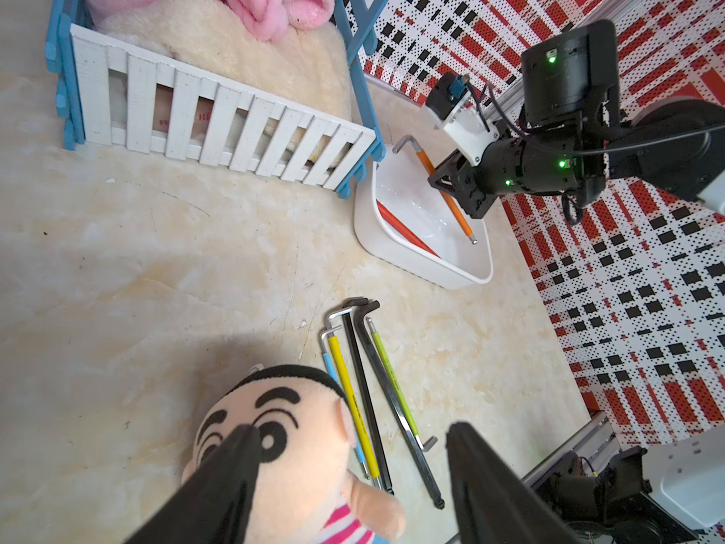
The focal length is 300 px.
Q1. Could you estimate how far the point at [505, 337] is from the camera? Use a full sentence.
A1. In camera coordinates, the point at [505, 337] has a depth of 57.4 cm.

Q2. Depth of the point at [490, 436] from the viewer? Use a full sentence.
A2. As far as I can tell, the point at [490, 436] is 45.3 cm from the camera.

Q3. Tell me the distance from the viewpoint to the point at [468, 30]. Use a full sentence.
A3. The z-distance from the camera to the point at [468, 30] is 67.3 cm.

